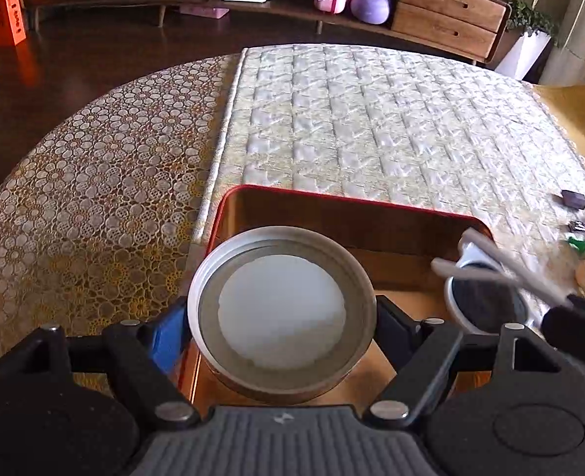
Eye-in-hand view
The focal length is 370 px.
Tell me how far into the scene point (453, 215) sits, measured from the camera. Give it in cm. I'd say 23.0 centimeters.
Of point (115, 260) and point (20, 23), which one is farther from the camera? The farther one is point (20, 23).
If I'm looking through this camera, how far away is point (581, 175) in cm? Close to 40.7 centimeters.
